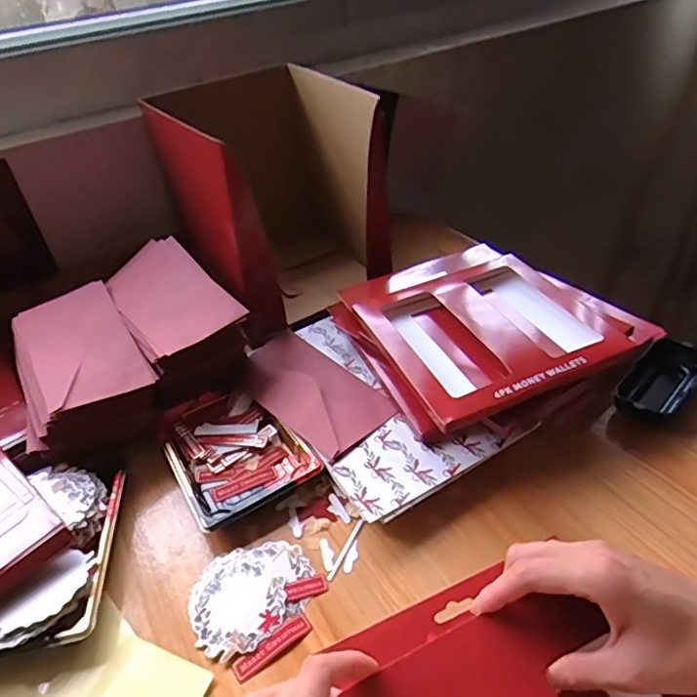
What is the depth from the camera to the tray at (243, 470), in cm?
52.1
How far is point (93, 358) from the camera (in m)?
0.529
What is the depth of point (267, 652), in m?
0.382
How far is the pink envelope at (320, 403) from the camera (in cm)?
55.4
